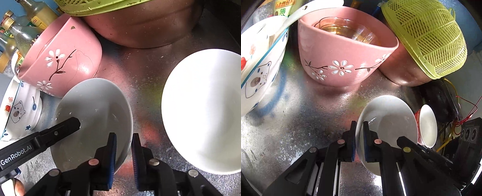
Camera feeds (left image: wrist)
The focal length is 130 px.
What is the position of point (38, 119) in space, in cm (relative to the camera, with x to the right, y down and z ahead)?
(-20.5, 5.0, 26.9)

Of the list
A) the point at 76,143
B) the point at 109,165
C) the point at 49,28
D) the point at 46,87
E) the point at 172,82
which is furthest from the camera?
the point at 49,28

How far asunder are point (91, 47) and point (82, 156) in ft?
0.514

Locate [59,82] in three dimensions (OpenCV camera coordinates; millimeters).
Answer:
(-90, -25, 177)

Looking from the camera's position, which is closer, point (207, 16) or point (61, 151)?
point (61, 151)

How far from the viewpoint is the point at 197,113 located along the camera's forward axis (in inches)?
4.44

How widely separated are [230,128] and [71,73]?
8.39 inches

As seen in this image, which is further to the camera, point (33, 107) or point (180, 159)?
point (33, 107)

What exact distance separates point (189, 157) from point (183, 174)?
1.4cm

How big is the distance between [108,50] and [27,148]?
0.221m

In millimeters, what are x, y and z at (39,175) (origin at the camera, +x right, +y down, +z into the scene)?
(-179, 163, 201)

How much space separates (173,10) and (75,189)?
182 millimetres

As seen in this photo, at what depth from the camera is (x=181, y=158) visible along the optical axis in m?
0.114

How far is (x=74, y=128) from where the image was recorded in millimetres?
153

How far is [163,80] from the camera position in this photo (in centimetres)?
16.3

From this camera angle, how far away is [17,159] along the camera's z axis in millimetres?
61

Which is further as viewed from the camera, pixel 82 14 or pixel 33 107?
pixel 33 107

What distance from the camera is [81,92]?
0.520 ft

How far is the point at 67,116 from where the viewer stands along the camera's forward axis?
0.162m

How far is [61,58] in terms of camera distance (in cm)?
15.3

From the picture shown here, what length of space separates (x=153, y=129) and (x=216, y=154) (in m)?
0.077

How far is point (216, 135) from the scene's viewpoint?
0.099 meters

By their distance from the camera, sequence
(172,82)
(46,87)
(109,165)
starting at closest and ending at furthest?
(109,165) < (172,82) < (46,87)
